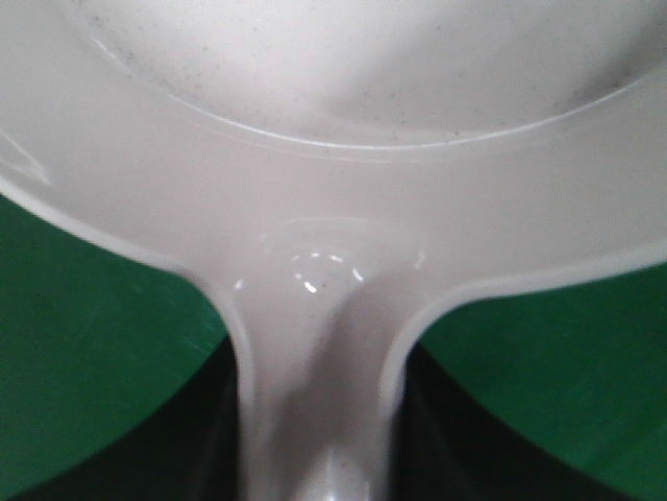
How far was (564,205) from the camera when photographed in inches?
4.30

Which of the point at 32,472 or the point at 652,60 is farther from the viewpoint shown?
the point at 32,472

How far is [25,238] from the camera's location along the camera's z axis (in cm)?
19.8

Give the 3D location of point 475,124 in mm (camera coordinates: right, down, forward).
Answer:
(44, -28, 142)

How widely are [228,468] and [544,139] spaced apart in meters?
0.106

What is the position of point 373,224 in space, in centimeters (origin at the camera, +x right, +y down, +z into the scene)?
(1.3, -0.1, 11.8)

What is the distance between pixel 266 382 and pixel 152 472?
3.5 centimetres

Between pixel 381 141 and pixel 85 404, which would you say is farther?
pixel 85 404

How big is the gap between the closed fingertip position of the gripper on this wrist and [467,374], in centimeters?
8.4

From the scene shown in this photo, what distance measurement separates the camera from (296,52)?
145mm

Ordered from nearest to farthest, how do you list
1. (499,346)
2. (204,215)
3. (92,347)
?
(204,215) < (499,346) < (92,347)

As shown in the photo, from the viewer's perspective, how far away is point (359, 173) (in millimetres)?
139

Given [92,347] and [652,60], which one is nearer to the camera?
[652,60]

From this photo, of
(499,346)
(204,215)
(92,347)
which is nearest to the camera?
(204,215)

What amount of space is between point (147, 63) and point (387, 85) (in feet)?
0.227

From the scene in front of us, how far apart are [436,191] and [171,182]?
6.4 centimetres

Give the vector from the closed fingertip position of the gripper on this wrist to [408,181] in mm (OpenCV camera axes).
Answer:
(23, -42, 13)

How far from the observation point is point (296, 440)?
0.097m

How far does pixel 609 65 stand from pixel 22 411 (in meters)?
0.268

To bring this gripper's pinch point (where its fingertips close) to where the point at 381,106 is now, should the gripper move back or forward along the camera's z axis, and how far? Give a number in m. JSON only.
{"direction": "forward", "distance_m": 0.025}

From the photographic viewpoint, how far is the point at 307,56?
5.69 inches

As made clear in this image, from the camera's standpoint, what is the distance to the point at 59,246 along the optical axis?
195 mm

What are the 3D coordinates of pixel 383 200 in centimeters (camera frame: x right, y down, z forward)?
(1.6, -0.7, 12.6)

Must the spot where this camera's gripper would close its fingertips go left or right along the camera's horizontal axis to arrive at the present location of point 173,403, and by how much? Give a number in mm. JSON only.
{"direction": "left", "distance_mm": 24}

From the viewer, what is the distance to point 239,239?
0.115m

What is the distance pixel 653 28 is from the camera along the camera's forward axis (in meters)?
0.121

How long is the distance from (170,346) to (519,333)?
0.130m
